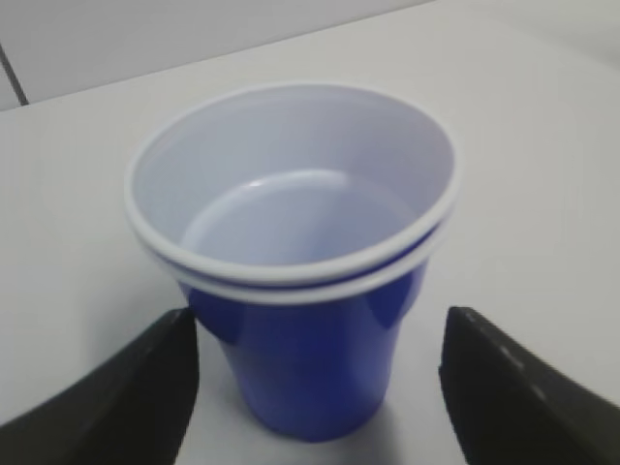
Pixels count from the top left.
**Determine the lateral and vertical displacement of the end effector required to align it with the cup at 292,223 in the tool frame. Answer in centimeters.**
0.8 left / 2.0 up

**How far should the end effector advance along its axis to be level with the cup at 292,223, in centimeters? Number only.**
3.0

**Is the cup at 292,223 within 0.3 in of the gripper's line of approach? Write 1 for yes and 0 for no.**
0

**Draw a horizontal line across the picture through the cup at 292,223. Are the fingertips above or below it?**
below

